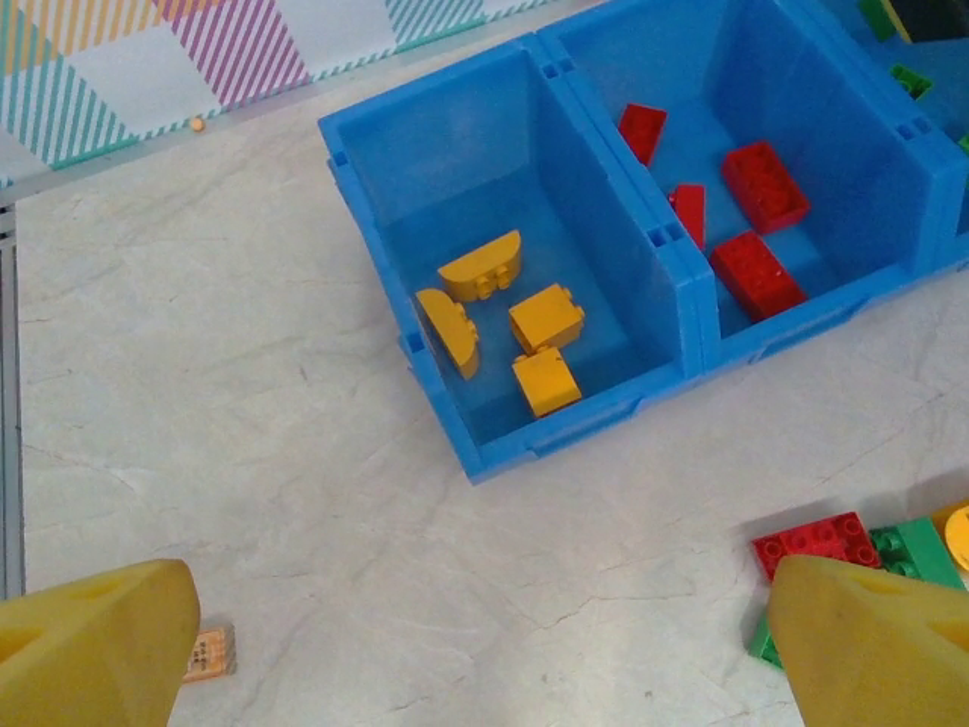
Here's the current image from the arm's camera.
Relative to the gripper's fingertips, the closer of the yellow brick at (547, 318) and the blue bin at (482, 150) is the yellow brick.
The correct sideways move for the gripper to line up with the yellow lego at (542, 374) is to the right.
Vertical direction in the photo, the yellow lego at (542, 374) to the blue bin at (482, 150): up.
